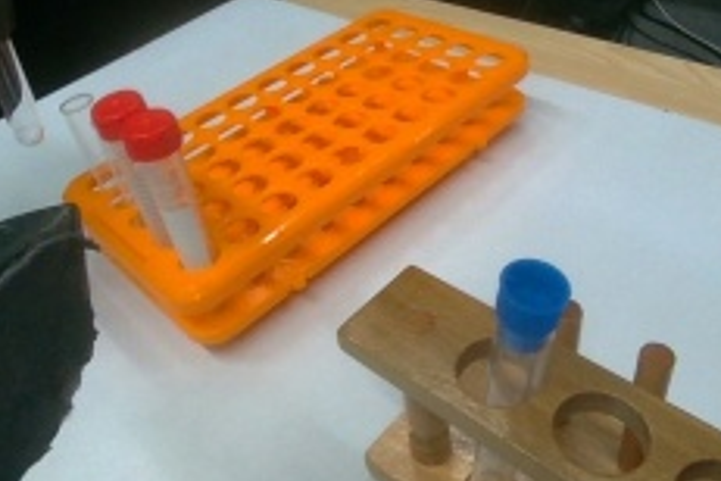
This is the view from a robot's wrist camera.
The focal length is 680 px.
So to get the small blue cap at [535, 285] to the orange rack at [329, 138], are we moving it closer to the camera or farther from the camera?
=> Farther.
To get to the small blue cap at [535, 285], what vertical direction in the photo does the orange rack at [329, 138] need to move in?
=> Down.
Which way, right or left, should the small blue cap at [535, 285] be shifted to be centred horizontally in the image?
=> Left.
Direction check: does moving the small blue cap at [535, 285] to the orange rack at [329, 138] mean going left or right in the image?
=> Left.
